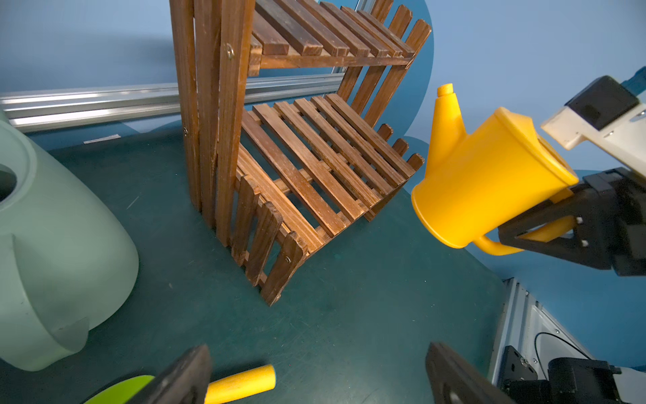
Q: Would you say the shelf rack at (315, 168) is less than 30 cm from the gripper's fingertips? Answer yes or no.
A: Yes
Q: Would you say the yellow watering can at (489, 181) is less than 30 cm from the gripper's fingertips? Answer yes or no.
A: Yes
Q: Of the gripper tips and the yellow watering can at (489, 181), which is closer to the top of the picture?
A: The yellow watering can at (489, 181)
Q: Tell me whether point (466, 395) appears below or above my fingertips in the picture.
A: Below
